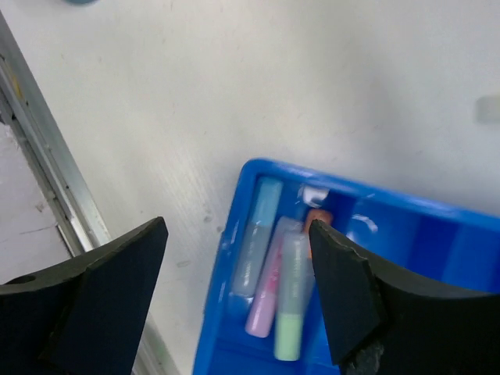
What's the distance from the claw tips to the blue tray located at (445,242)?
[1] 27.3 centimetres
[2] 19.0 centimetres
2
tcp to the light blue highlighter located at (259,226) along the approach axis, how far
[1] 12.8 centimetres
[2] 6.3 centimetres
2
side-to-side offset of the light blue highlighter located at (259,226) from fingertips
right 1.4 centimetres
